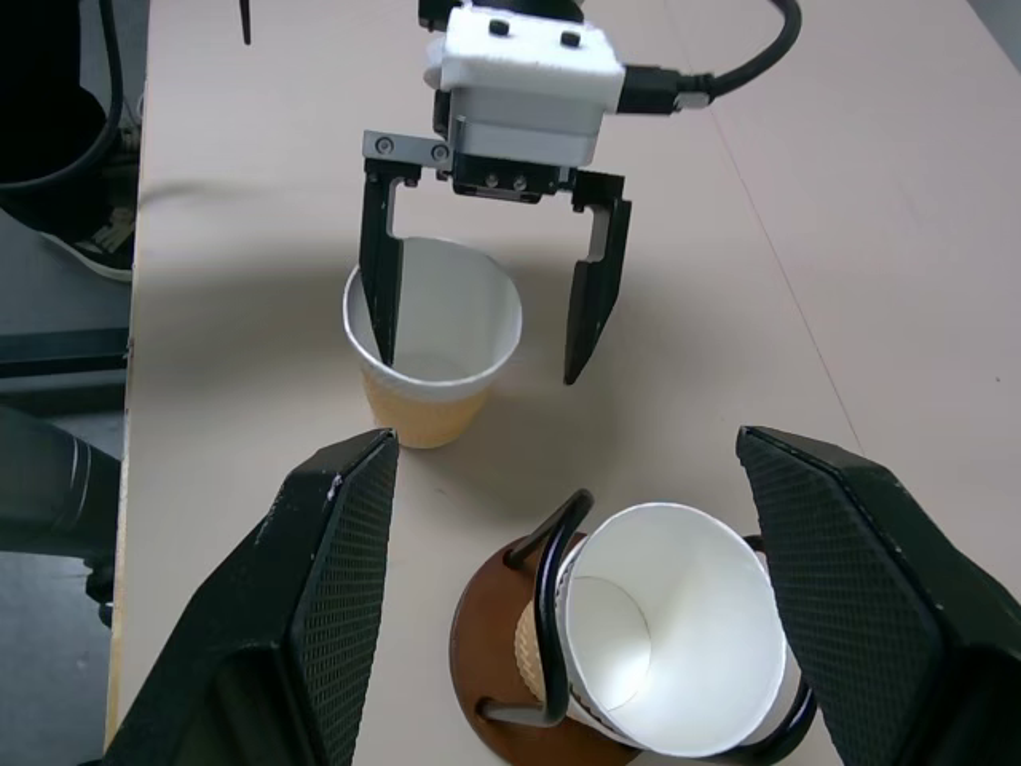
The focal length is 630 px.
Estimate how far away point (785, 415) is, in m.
0.38
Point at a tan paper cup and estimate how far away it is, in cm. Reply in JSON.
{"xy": [458, 319], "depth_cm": 29.7}
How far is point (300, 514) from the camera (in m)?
0.07
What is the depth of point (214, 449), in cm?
30.1
